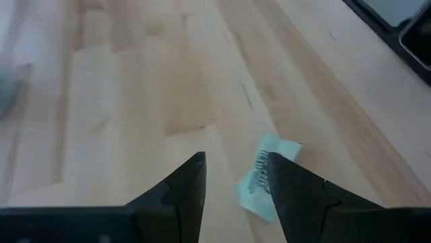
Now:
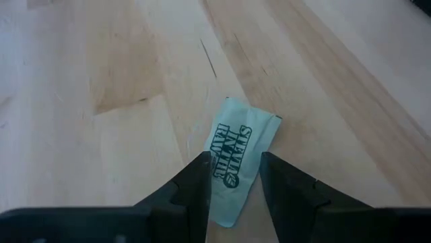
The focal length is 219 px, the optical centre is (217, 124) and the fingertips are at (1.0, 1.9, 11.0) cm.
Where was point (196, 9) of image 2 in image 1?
[236, 57]
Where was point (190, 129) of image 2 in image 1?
[237, 151]
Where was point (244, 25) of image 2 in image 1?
[272, 72]
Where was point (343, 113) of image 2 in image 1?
[346, 144]
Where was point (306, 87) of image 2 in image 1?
[319, 123]
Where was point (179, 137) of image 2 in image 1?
[230, 157]
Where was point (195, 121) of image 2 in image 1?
[242, 147]
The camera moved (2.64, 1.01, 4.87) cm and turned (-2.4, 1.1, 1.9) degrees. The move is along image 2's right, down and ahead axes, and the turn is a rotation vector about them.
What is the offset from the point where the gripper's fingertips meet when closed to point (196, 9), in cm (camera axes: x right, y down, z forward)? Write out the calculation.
Same point in image 1: (236, 57)
Lens distortion: small
Without the rotation = (236, 57) rotated by (2.4, -1.1, -1.9) degrees = (230, 46)
Disparity in y = 46 - 9 = 37 px
Pixels from centre = 46 - 124 = -78 px
Depth = (focal length * move down - pixels from centre * move ahead) / disparity = (219 * 1.01 - (-78) * 4.87) / 37 = (221.19 - (-379.86)) / 37 = 601.05 / 37 = 16.2 cm
Right of the camera = (x - centre x) * depth / focal length = (196 - 217) * 16.2 / 219 = -1.6 cm
Down from the camera = (y - centre y) * depth / focal length = (9 - 124) * 16.2 / 219 = -8.5 cm
From the fingertips = (right, down, depth) - fingertips = (-1.6, -8.5, 16.2) - (1.0, 1.9, 11.0) = (-2.6, -10.4, 5.2) cm
Between the fingers? no
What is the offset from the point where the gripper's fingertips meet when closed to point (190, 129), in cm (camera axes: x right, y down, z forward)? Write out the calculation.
Same point in image 1: (237, 151)
Lens distortion: small
Without the rotation = (237, 151) rotated by (2.4, -1.1, -1.9) degrees = (233, 141)
Disparity in x = 233 - 190 = 43 px
Pixels from centre = 233 - 217 = 16 px
Depth = (focal length * move right - pixels from centre * move ahead) / disparity = (219 * 2.64 - 16 * 4.87) / 43 = (578.16 - 77.92) / 43 = 500.24 / 43 = 11.6 cm
Right of the camera = (x - centre x) * depth / focal length = (190 - 217) * 11.6 / 219 = -1.4 cm
Down from the camera = (y - centre y) * depth / focal length = (129 - 124) * 11.6 / 219 = 0.3 cm
From the fingertips = (right, down, depth) - fingertips = (-1.4, 0.3, 11.6) - (1.0, 1.9, 11.0) = (-2.4, -1.6, 0.6) cm
Between the fingers? maybe
